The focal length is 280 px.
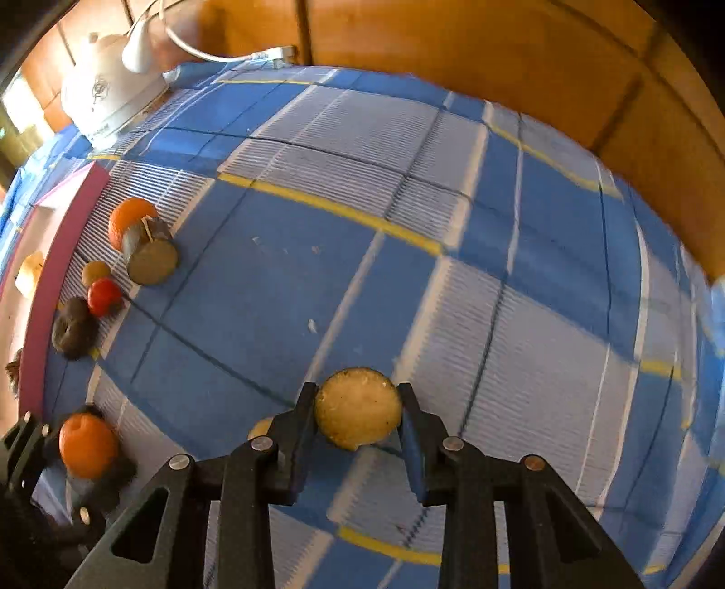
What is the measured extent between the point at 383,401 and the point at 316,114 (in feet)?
0.740

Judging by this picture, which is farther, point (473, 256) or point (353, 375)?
point (473, 256)

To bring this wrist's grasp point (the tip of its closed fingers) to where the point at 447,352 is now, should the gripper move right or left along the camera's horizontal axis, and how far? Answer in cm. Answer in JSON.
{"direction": "right", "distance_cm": 4.2}

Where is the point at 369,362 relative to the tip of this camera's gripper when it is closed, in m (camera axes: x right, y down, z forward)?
(0.005, -0.015, -0.001)

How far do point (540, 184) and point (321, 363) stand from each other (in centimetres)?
20.9

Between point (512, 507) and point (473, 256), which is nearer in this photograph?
point (512, 507)

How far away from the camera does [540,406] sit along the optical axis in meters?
0.119

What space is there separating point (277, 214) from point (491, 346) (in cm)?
14.1

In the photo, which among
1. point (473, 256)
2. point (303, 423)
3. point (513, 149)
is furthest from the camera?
point (513, 149)

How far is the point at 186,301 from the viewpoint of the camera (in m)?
0.137

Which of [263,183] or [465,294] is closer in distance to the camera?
[465,294]

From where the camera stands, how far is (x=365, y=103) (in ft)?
0.637

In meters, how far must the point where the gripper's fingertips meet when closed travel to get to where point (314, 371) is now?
0.024

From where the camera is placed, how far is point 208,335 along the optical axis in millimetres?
131

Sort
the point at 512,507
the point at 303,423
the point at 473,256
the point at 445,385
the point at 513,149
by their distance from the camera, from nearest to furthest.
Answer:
the point at 512,507 → the point at 303,423 → the point at 445,385 → the point at 473,256 → the point at 513,149

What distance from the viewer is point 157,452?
0.355 ft

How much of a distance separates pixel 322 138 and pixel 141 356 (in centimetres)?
19.3

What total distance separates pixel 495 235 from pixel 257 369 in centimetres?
15.4

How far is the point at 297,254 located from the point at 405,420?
0.328ft

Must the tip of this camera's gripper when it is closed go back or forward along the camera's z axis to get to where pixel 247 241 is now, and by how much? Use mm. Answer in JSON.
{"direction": "forward", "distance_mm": 20}

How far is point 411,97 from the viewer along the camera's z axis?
196mm

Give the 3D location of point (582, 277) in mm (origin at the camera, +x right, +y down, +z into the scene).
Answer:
(153, -26, 142)

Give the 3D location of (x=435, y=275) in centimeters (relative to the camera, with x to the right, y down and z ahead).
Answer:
(4.1, -2.2, 14.2)

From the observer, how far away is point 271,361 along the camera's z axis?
0.419ft

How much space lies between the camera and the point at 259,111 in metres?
0.194

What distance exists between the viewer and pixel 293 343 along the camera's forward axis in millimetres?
131

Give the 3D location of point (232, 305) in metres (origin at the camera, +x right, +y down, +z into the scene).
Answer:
(-0.066, -0.006, 0.136)
